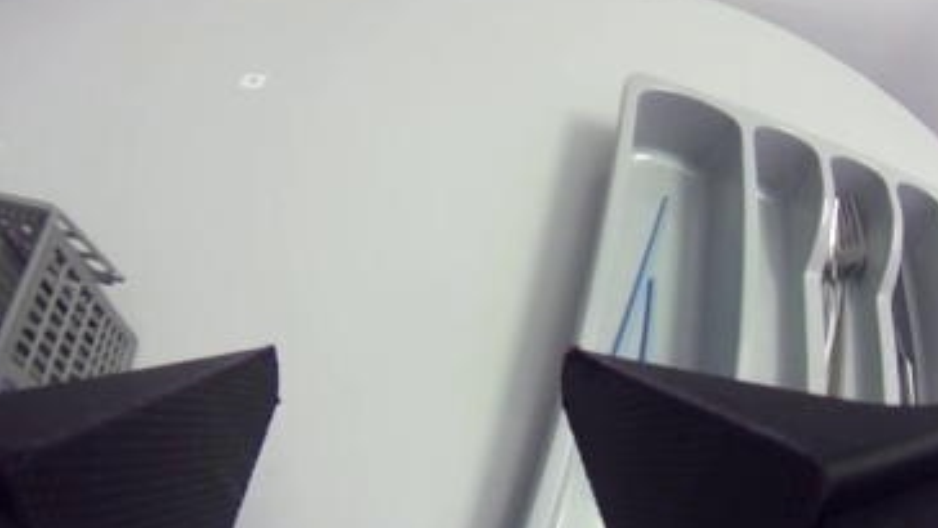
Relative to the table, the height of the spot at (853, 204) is 1.1 inches.
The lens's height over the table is 11.3 inches.
